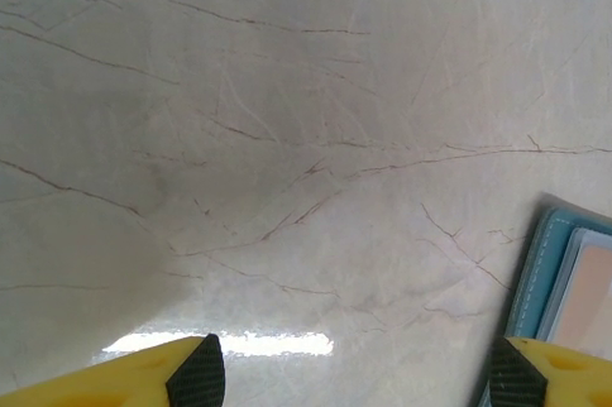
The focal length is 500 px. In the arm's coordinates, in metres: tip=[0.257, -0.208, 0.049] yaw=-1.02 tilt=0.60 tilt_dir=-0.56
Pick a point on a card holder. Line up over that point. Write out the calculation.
Card holder: at (531, 288)
Where the gripper would land: (286, 299)
Offset right in the picture ~ 0.078 m
Offset up in the picture ~ -0.013 m (measured in the arm's xy plane; from this camera angle, the point appears above the landing spot)
Picture right, in the arm's axes = (cos(yaw), sin(yaw)) = (cos(-1.02), sin(-1.02)) = (0.523, -0.852)
Picture up, in the arm's axes = (-sin(yaw), cos(yaw)) = (0.852, 0.523)
Move = offset right * picture right + offset up * picture up = 0.078 * (0.523, -0.852) + (-0.013) * (0.852, 0.523) = (0.030, -0.073) m
New position = tip + move = (0.257, -0.208) + (0.030, -0.073) = (0.287, -0.281) m
Length of the move = sqrt(0.030**2 + (-0.073)**2) = 0.079 m
Already lined up (within 0.02 m)? 0.079 >= 0.02, so no
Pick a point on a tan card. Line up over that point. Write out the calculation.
Tan card: at (605, 305)
Where the gripper would land: (286, 299)
Offset right in the picture ~ 0.111 m
Offset up in the picture ~ -0.025 m
Picture right, in the arm's axes = (cos(yaw), sin(yaw)) = (cos(-1.02), sin(-1.02)) = (0.523, -0.852)
Picture up, in the arm's axes = (-sin(yaw), cos(yaw)) = (0.852, 0.523)
Move = offset right * picture right + offset up * picture up = 0.111 * (0.523, -0.852) + (-0.025) * (0.852, 0.523) = (0.037, -0.108) m
New position = tip + move = (0.257, -0.208) + (0.037, -0.108) = (0.294, -0.316) m
Length of the move = sqrt(0.037**2 + (-0.108)**2) = 0.114 m
Already lined up (within 0.02 m)? 0.114 >= 0.02, so no
